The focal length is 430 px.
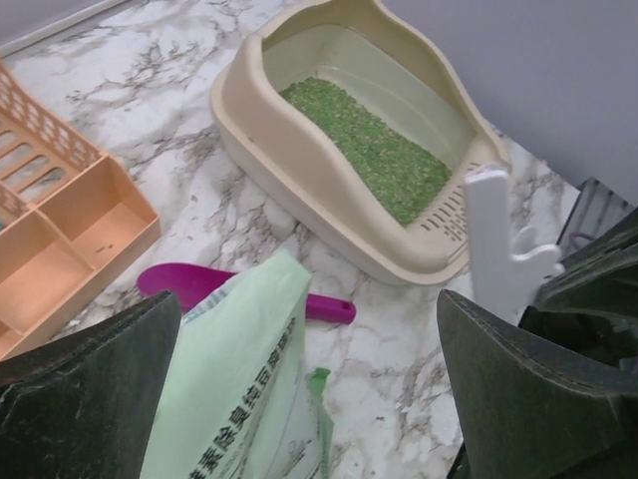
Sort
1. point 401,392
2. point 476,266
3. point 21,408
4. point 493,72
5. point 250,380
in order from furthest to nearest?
point 493,72, point 401,392, point 250,380, point 476,266, point 21,408

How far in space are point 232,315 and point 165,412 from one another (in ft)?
0.209

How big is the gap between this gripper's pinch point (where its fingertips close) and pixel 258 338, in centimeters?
12.7

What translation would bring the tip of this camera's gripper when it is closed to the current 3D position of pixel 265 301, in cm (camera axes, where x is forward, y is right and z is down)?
(12.4, -2.9, 1.9)

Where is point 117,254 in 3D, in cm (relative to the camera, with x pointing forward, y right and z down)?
(42.7, -19.8, 1.5)

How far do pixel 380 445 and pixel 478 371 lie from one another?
0.390 meters

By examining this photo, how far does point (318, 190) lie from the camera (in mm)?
453

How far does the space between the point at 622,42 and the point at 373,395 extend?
1.898 ft

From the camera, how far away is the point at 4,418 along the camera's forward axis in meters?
0.068

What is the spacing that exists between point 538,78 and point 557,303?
1.899 feet

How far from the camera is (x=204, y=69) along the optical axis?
0.614 metres

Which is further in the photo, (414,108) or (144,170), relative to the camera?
(414,108)

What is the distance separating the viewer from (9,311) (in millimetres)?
393

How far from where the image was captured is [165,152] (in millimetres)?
539

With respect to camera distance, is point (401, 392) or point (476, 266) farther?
point (401, 392)

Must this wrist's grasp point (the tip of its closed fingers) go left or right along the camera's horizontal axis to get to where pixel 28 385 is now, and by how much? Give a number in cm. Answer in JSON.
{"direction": "left", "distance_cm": 4.5}

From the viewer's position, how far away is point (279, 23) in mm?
475

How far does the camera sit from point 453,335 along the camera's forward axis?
12.9cm

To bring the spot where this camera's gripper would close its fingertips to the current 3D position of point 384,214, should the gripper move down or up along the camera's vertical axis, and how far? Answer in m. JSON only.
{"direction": "up", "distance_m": 0.046}

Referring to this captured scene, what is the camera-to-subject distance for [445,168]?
0.640m

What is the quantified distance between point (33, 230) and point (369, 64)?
18.65 inches

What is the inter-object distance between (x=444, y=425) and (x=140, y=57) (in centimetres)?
61.1

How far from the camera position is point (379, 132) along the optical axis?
63.8 cm

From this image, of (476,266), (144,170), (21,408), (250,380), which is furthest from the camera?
(144,170)

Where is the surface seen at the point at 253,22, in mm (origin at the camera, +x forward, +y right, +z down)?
(684, -103, -342)

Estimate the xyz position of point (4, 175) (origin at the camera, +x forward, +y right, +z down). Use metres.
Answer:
(0.469, -0.339, -0.069)

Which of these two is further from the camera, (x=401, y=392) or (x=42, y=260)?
(x=401, y=392)
